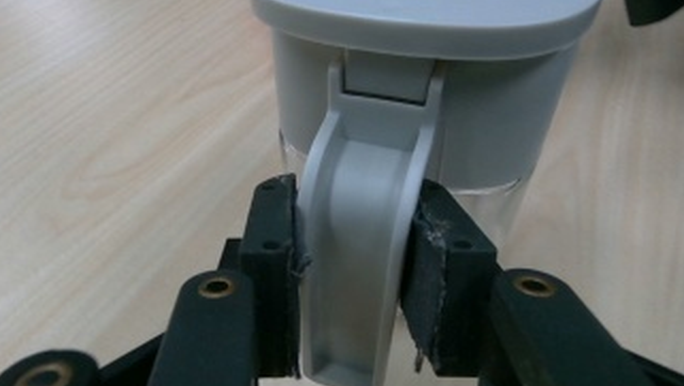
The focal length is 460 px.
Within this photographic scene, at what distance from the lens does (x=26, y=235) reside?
0.192m

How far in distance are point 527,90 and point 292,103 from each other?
0.143 ft

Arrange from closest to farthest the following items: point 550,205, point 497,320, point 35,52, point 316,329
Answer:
point 497,320 < point 316,329 < point 550,205 < point 35,52

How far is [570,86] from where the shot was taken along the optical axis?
266 mm

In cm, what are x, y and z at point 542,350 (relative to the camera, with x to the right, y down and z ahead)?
(2.4, 1.9, 5.9)

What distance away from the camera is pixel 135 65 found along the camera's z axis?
282 mm

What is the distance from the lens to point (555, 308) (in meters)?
0.067

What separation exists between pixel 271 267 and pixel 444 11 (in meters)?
0.048

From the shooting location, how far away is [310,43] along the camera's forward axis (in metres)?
0.080

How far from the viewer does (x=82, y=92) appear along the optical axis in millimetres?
262

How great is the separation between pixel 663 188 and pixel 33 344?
0.869 feet

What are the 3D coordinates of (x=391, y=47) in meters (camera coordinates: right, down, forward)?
(0.007, -0.023, 0.072)

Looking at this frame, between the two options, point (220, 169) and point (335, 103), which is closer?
point (335, 103)

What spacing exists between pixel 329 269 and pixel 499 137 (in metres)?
0.040

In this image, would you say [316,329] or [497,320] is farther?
[316,329]

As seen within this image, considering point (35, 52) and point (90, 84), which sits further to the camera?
point (35, 52)

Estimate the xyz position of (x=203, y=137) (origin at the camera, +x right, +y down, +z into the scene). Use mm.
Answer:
(-72, -29, 235)

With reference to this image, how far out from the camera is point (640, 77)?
272 millimetres

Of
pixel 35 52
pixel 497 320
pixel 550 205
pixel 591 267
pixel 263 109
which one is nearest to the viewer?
pixel 497 320

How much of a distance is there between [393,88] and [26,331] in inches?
6.47

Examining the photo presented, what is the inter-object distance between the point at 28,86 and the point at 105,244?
0.487ft

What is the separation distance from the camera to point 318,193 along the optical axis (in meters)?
0.081

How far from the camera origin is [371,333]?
0.095m
